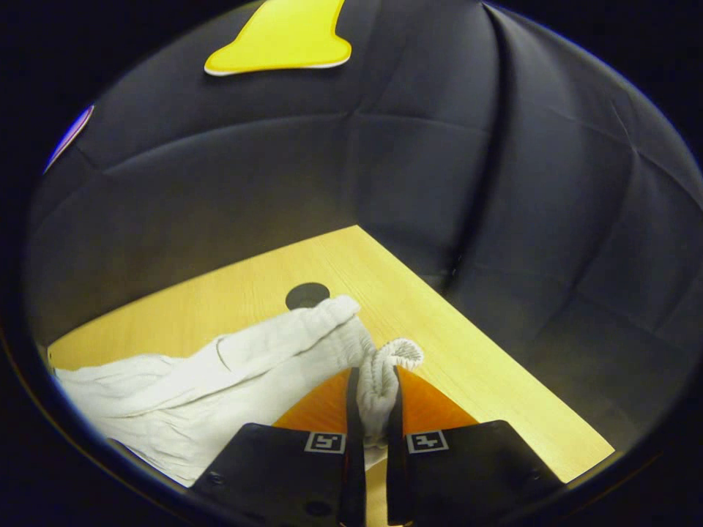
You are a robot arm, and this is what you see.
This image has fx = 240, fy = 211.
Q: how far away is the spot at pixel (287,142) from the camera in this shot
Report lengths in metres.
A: That's 0.248 metres.
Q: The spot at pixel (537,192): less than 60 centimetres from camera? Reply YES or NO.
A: YES.
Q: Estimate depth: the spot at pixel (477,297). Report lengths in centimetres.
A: I'd say 45.4 centimetres.
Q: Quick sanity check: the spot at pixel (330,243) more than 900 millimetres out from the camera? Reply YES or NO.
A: NO.
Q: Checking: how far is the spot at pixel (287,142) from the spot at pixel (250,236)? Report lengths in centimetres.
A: Around 16.2 centimetres.
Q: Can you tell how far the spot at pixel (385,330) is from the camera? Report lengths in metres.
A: Looks like 0.214 metres.
